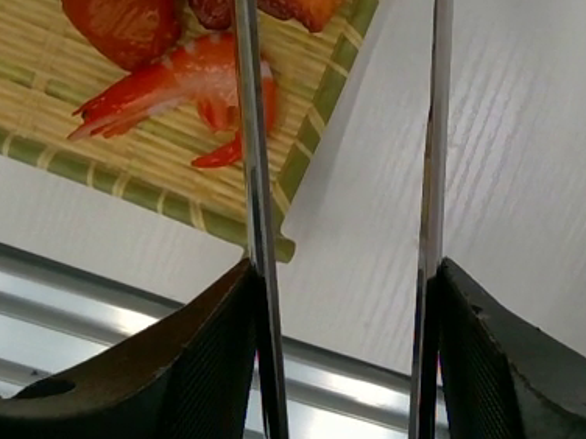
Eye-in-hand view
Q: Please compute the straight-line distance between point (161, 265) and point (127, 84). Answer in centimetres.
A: 7.8 cm
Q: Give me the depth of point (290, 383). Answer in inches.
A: 10.9 in
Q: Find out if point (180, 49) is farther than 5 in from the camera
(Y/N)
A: Y
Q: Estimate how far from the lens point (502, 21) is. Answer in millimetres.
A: 226 mm
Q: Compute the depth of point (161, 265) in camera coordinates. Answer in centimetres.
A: 26.1 cm
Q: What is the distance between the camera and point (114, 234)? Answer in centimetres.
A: 25.8 cm
